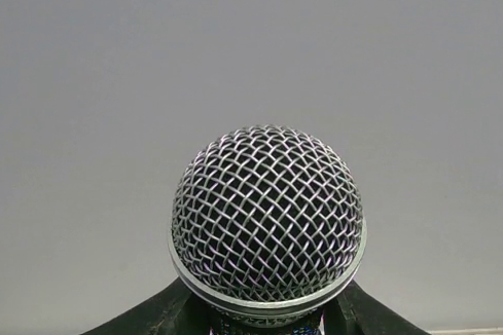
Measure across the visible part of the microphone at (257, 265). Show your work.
Actual span ≈ 4.7 cm
Opposite edges: (192, 290), (365, 225)
Span in the image = √((365 − 192)² + (290 − 225)²) = 185 px
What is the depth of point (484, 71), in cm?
36.8
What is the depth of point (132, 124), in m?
0.322
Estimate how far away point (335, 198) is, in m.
0.098
